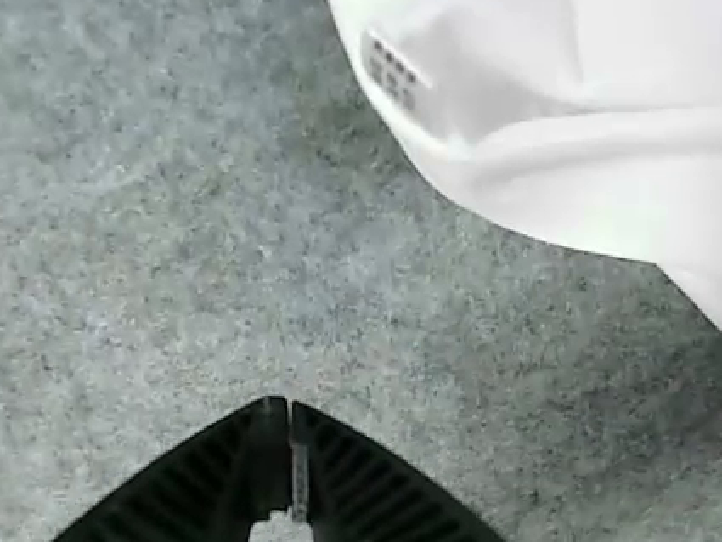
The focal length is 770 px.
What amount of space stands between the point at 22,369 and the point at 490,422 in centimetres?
10.7

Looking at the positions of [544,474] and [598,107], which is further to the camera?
[544,474]

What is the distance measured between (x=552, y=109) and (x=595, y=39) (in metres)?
0.01

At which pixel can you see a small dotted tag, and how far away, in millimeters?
[391,68], 142 millimeters

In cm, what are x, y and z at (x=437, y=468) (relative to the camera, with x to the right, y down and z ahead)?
(1.8, 4.7, 18.6)

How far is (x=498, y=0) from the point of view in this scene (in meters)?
0.14

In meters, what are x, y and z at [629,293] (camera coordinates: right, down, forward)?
(0.057, 0.005, 0.170)

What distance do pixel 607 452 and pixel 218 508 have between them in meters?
0.12

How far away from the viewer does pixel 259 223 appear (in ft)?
0.52

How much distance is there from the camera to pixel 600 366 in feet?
0.58

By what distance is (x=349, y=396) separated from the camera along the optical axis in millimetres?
177

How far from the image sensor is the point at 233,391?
175mm

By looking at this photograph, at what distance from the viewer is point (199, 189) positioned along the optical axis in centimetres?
15.6

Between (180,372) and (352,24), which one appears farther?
(180,372)

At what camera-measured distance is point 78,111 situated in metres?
0.15

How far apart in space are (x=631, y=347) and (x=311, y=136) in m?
0.09

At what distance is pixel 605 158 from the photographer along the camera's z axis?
0.15 m

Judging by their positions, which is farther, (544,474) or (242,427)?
(544,474)
